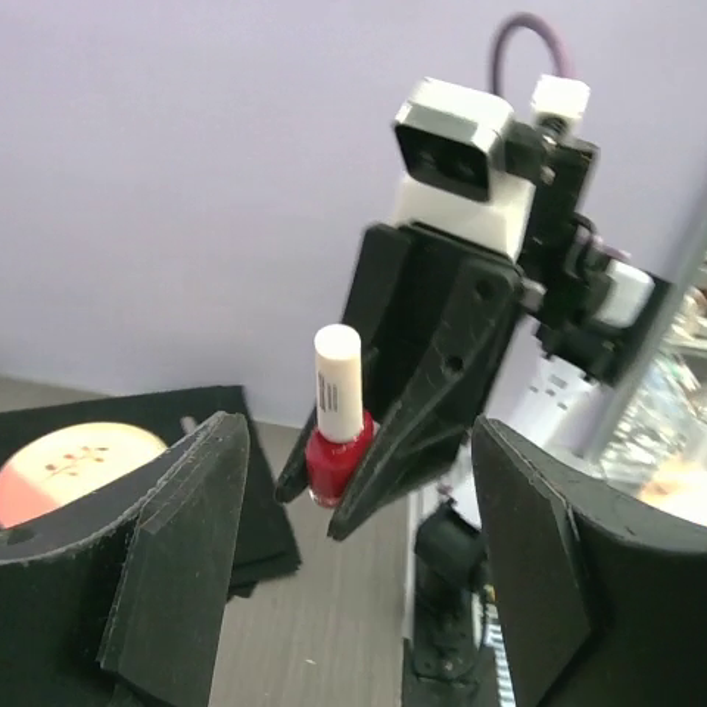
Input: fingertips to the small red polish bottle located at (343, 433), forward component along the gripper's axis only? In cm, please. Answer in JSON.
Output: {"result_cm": 2.8}
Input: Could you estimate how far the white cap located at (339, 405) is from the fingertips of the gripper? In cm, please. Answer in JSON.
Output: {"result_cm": 4.6}
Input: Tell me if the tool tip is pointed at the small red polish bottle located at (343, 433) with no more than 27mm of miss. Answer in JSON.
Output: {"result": false}
